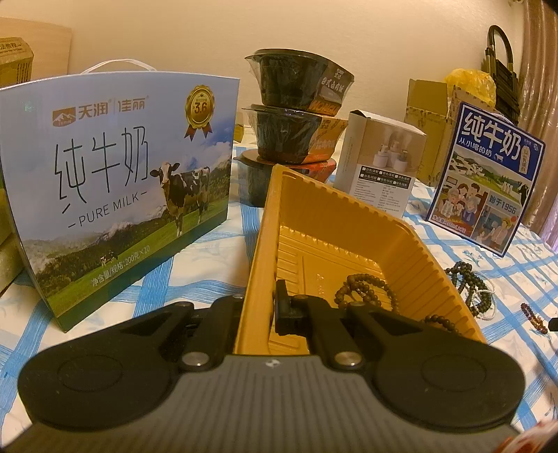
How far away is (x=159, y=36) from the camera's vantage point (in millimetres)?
878

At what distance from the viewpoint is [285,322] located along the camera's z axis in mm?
94

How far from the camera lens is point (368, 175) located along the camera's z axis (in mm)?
455

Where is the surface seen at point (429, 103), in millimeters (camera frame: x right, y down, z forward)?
(606, -451, 796)

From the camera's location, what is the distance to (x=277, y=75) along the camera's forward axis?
1.101 feet

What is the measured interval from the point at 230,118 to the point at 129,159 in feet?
0.492

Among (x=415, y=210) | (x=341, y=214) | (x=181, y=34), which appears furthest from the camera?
(x=181, y=34)

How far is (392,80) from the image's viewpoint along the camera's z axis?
1121 mm

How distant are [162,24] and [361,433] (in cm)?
134.2

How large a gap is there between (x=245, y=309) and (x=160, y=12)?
1320 mm

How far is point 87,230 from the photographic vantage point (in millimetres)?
168

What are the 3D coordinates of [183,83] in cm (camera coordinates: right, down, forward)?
(-8.4, -12.9, 21.1)

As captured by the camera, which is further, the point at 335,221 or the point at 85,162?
the point at 335,221

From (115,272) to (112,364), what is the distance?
0.627 feet

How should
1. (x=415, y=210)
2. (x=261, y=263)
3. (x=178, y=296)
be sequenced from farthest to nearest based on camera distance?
(x=415, y=210) > (x=178, y=296) > (x=261, y=263)

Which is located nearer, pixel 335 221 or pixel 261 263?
pixel 261 263

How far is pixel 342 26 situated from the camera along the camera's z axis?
96.6 cm

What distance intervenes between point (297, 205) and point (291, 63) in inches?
7.90

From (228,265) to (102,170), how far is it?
16.9 cm

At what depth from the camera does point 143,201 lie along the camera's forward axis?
0.220 m

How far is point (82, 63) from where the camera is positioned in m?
0.842

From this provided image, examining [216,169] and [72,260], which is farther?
[216,169]

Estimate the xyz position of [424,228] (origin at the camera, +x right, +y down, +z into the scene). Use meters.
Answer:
(0.309, 0.017, 0.464)
